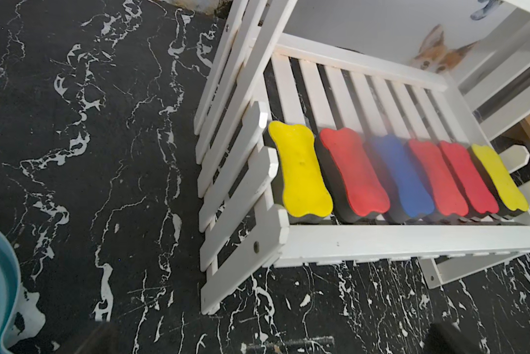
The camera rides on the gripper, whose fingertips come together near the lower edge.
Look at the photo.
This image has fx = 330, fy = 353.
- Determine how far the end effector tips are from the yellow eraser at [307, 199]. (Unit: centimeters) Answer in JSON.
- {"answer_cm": 12.2}
